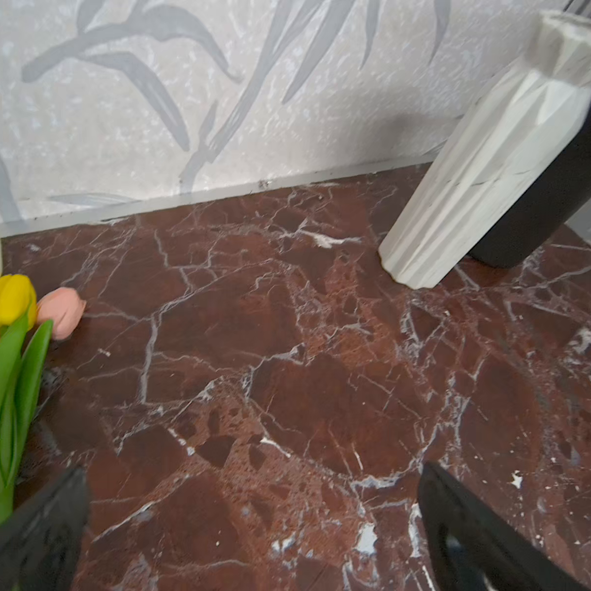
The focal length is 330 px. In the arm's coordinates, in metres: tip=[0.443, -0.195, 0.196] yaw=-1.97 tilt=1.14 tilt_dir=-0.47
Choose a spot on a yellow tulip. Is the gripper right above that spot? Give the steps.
Yellow tulip: at (10, 302)
Spot straight below the gripper: (209, 539)
Offset right in the image ≈ -0.164 m
Offset up in the image ≈ 0.135 m
Image right, in the arm's axes = (cos(yaw), sin(yaw)) = (cos(-1.97), sin(-1.97)) = (-0.389, -0.921)
Image up, in the arm's axes = (-sin(yaw), cos(yaw)) = (0.921, -0.389)
Move = offset right · image right + offset up · image up = -0.164 · (-0.389, -0.921) + 0.135 · (0.921, -0.389) = (0.188, 0.099) m
New position = tip + move = (0.443, -0.195) + (0.188, 0.099) = (0.631, -0.096) m
Length of the move = √(0.188² + 0.099²) = 0.212 m
Lined up (within 0.02 m)? 0.212 ≥ 0.02, so no
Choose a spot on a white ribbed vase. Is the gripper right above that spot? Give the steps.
White ribbed vase: at (522, 121)
Spot straight below the gripper: (209, 539)
Offset right in the image ≈ 0.214 m
Offset up in the image ≈ 0.240 m
Image right, in the arm's axes = (cos(yaw), sin(yaw)) = (cos(-1.97), sin(-1.97)) = (-0.389, -0.921)
Image up, in the arm's axes = (-sin(yaw), cos(yaw)) = (0.921, -0.389)
Move = offset right · image right + offset up · image up = 0.214 · (-0.389, -0.921) + 0.240 · (0.921, -0.389) = (0.138, -0.290) m
New position = tip + move = (0.443, -0.195) + (0.138, -0.290) = (0.581, -0.485) m
Length of the move = √(0.138² + (-0.290)²) = 0.321 m
Lined up (within 0.02 m)? 0.321 ≥ 0.02, so no
